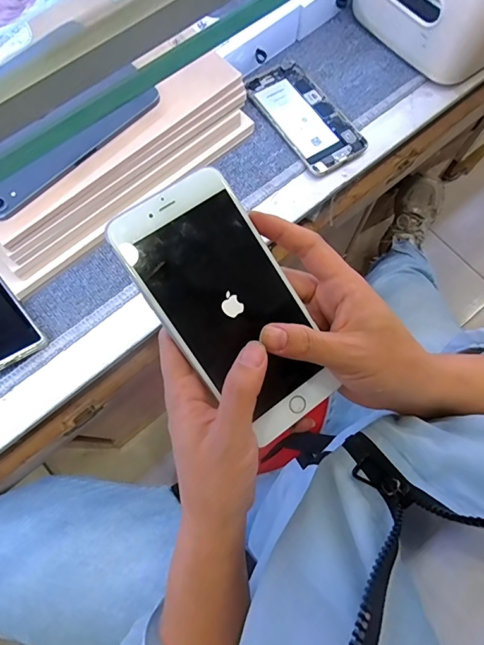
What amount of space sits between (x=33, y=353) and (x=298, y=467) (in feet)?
0.895

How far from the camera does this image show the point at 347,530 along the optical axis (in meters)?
0.200

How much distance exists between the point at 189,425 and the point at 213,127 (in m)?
0.335

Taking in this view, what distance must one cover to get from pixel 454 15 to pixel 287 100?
0.609 ft

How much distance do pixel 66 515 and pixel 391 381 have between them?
0.364 metres

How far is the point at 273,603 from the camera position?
0.194 metres

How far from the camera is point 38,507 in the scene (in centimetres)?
42.5

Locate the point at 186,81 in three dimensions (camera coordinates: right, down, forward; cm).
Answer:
(-5.4, -23.5, 40.0)

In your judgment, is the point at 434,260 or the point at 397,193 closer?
the point at 397,193

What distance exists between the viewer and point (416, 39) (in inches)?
18.75

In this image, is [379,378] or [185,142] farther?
[185,142]

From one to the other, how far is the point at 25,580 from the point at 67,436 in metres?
0.141

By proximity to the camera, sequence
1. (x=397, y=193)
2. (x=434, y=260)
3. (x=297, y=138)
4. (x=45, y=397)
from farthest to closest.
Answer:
(x=434, y=260), (x=397, y=193), (x=297, y=138), (x=45, y=397)

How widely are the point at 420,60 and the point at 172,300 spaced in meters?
0.473

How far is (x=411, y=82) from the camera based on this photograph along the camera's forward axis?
1.642ft

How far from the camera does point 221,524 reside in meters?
0.213

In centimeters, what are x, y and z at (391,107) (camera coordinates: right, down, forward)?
(18.0, -25.9, 49.5)

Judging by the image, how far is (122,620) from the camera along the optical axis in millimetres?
360

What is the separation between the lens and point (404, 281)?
24.12 inches

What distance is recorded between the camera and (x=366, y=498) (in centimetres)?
21.1

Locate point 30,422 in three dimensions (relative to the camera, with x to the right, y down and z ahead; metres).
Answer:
(-0.201, 0.095, 0.390)

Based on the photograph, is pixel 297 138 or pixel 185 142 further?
pixel 297 138

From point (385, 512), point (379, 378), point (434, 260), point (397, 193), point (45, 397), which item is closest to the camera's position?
point (385, 512)
